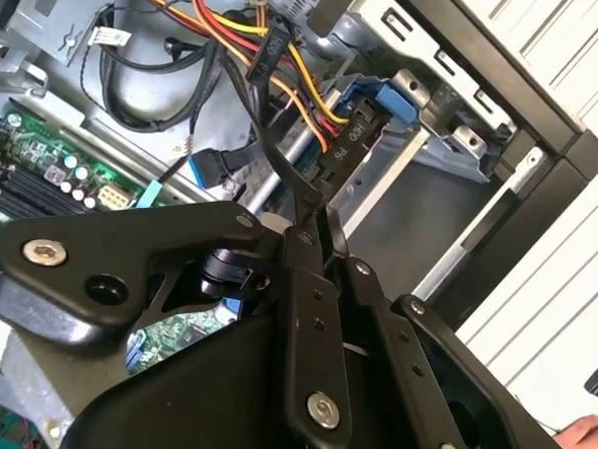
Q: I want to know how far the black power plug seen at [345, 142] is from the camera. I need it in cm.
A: 16 centimeters
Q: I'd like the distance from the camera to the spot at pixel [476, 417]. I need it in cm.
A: 9 centimeters
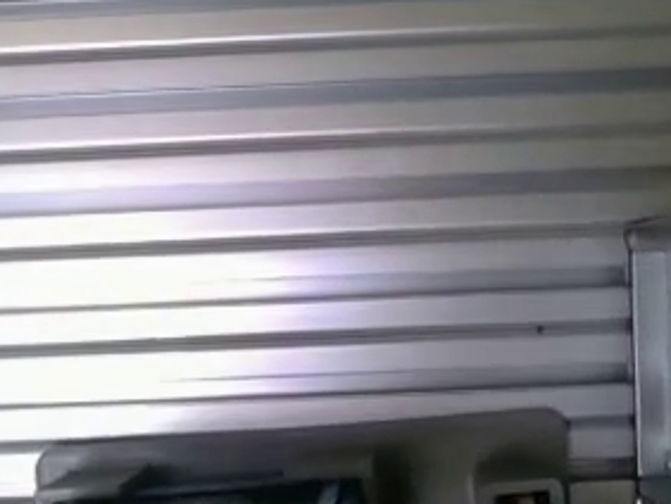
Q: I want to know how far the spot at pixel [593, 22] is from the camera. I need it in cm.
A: 38 centimeters
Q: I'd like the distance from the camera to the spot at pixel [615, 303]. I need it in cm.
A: 38 centimeters
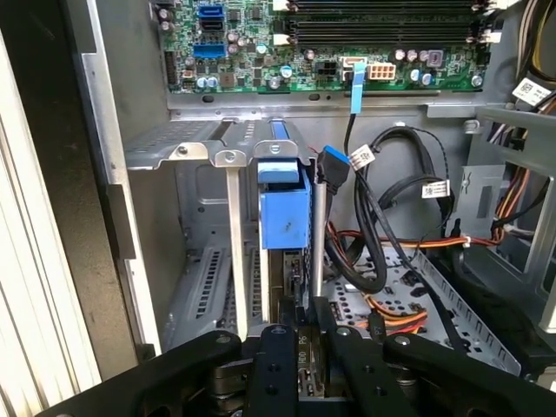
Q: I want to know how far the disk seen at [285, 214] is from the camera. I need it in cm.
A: 15 centimeters
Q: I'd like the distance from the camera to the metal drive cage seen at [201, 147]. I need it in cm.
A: 14 centimeters
